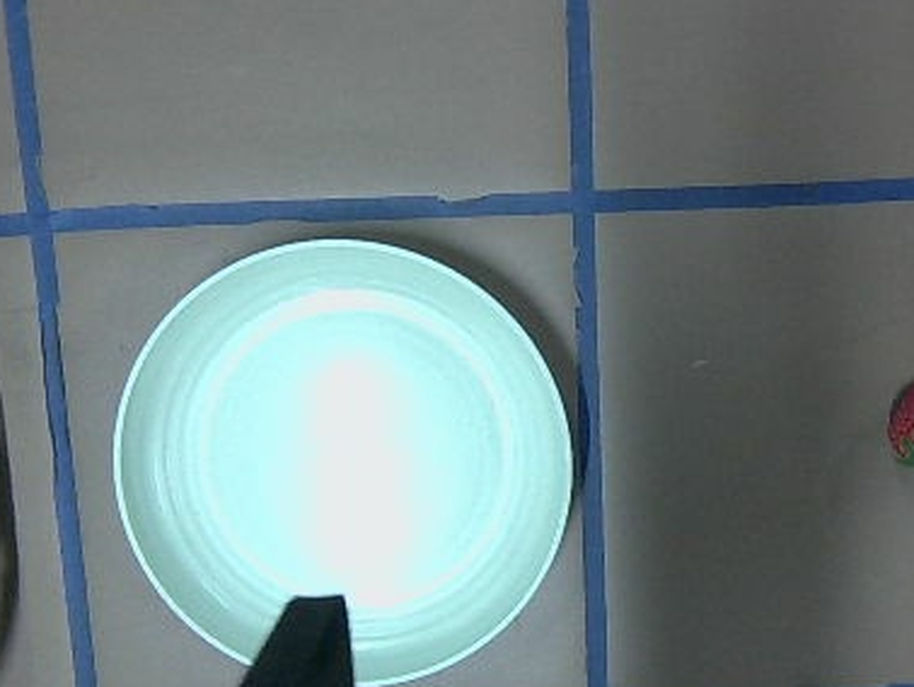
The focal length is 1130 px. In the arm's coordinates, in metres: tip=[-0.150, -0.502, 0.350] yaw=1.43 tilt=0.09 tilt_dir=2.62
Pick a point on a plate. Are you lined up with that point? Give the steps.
Plate: at (342, 422)
Going straight down, the gripper lands at: (625, 350)
Error right in the image ~ -0.125 m
Error up in the image ~ -0.030 m
Image right, in the arm's axes = (cos(yaw), sin(yaw)) = (cos(1.43), sin(1.43)) = (0.140, 0.990)
Image up, in the arm's axes = (-sin(yaw), cos(yaw)) = (-0.990, 0.140)
Move = error right * image right + error up * image up = -0.125 * (0.140, 0.990) + (-0.030) * (-0.990, 0.140) = (0.012, -0.128) m
Target = tip + move = (-0.150, -0.502) + (0.012, -0.128) = (-0.138, -0.630) m
Length of the move = sqrt(0.012**2 + (-0.128)**2) = 0.129 m
Lined up (within 0.02 m)? 0.129 >= 0.02, so no
